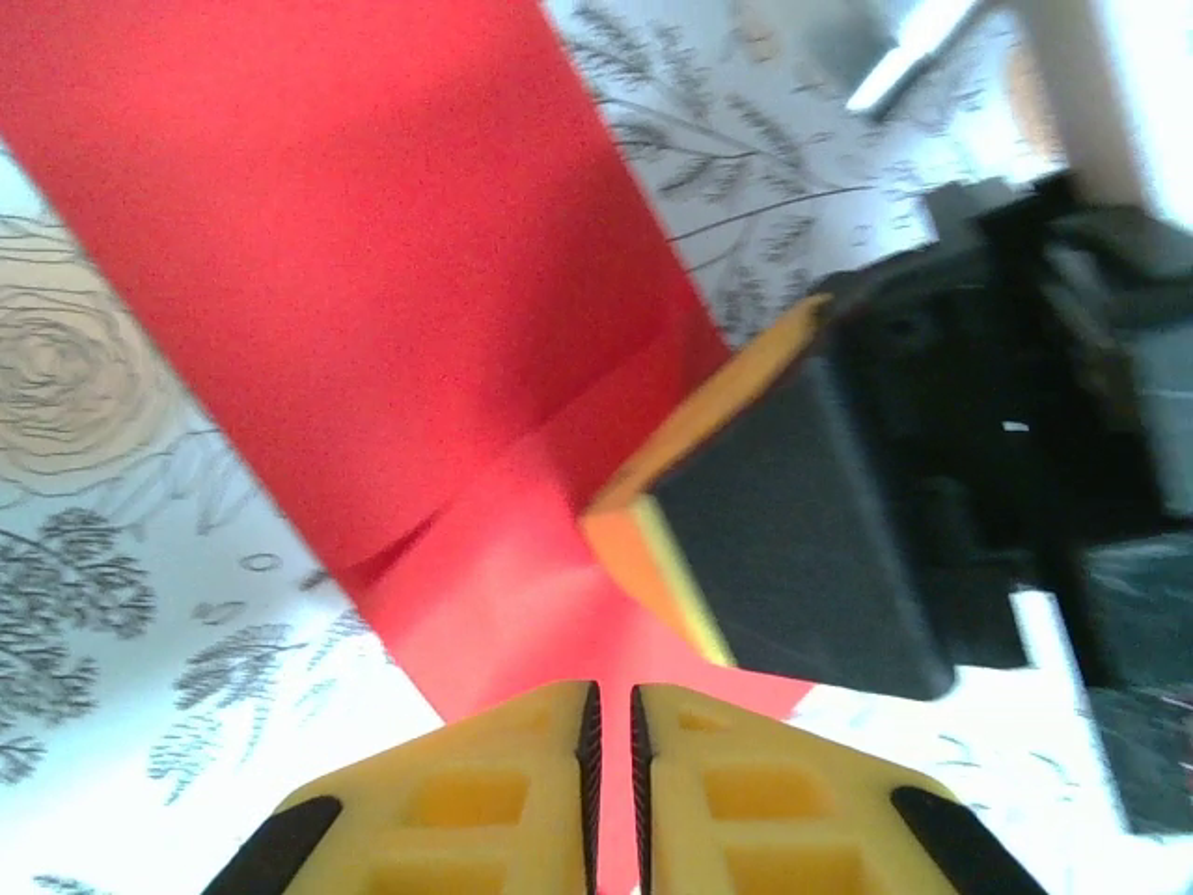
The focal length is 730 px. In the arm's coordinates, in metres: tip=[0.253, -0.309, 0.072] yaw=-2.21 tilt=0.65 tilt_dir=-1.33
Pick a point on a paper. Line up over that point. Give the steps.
Paper: at (355, 243)
Spot straight below the gripper: (490, 629)
Gap right in the image ≈ -0.026 m
Gap up in the image ≈ 0.075 m
Image right, in the arm's axes = (cos(yaw), sin(yaw)) = (cos(-2.21), sin(-2.21)) = (-0.597, -0.803)
Image up, in the arm's axes = (-sin(yaw), cos(yaw)) = (0.803, -0.597)
Move = gap right × image right + gap up × image up = -0.026 × (-0.597, -0.803) + 0.075 × (0.803, -0.597) = (0.076, -0.024) m
Goal = tip + move = (0.253, -0.309) + (0.076, -0.024) = (0.329, -0.333) m
Length of the move = √(0.076² + (-0.024)²) = 0.080 m
Lined up before the move (within 0.02 m)? 0.080 ≥ 0.02, so no
